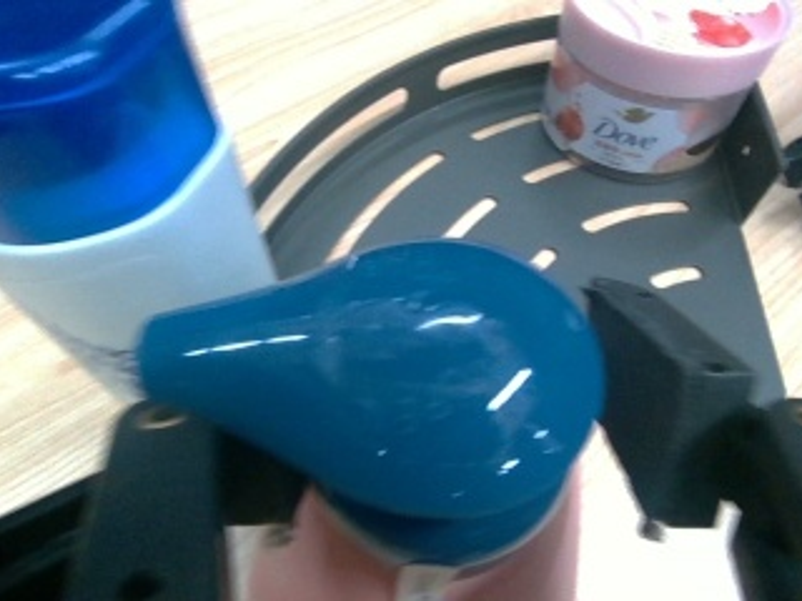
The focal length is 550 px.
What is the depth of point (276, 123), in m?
0.30
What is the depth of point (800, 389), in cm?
21.4
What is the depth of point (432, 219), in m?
0.26
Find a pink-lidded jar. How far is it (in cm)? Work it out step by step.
Pixel: (657, 63)
Edges: (545, 90), (748, 90)
Span in the image = 748 − 545 = 203 px
Physical span ≈ 9.0 cm
Depth = focal length × physical span / span in the image = 550 × 9.0 / 203 = 24.4 cm
